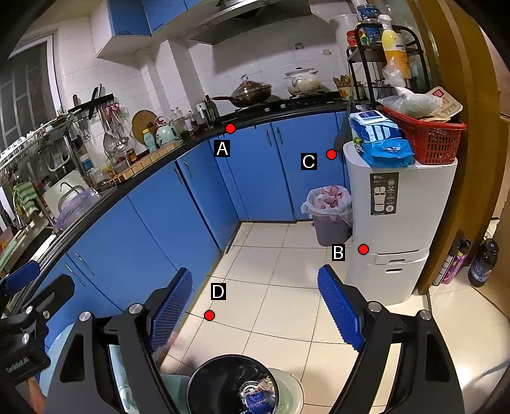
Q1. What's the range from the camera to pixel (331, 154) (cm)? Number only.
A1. 104.4

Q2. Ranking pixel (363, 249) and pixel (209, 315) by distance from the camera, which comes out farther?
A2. pixel (209, 315)

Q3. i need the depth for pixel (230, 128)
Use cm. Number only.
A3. 114.4

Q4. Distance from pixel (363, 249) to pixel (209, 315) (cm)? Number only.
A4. 86.9

